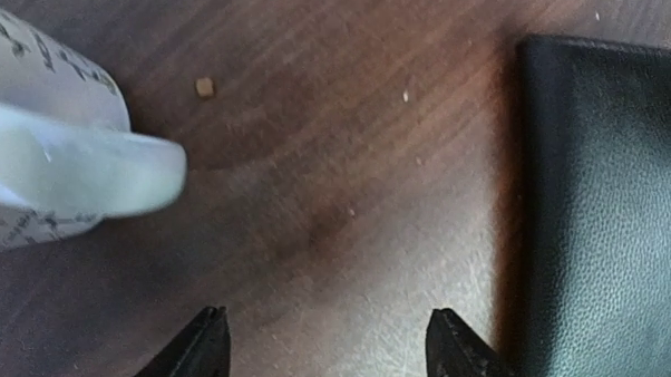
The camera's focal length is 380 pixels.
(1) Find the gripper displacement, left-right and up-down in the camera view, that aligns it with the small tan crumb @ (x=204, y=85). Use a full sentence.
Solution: The end effector points straight at the small tan crumb @ (x=204, y=85) after shifting 5.5 centimetres to the left and 4.1 centimetres up.
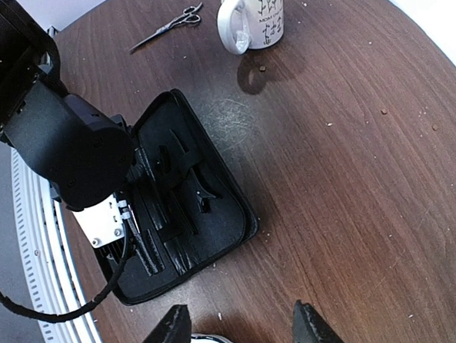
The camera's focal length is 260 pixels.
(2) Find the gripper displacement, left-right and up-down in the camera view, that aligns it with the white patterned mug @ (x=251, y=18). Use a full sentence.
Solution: The end effector points straight at the white patterned mug @ (x=251, y=18) after shifting 1.6 centimetres to the right and 15.8 centimetres up.
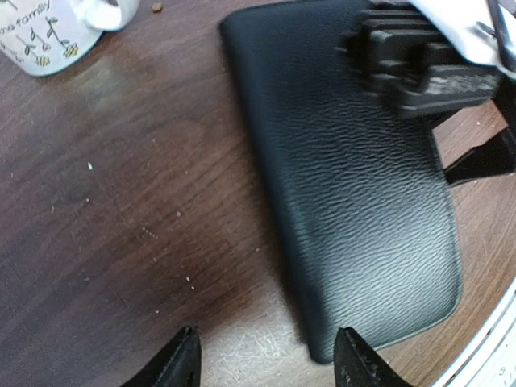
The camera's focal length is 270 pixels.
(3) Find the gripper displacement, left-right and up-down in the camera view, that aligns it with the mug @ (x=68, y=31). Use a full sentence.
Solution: The end effector points straight at the mug @ (x=68, y=31) after shifting 12.7 centimetres to the left and 13.7 centimetres up.
